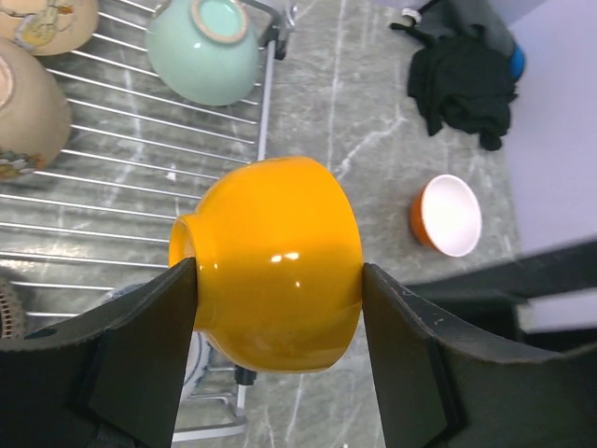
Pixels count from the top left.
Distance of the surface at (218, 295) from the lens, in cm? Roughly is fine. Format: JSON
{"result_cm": 14}
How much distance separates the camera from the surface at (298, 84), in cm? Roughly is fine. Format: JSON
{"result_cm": 49}
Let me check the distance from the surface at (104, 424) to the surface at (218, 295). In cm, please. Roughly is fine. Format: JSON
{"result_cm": 6}
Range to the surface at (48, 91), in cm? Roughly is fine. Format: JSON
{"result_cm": 28}
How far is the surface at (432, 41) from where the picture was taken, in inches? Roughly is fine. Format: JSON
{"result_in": 23}
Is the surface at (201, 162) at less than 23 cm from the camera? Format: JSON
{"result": false}
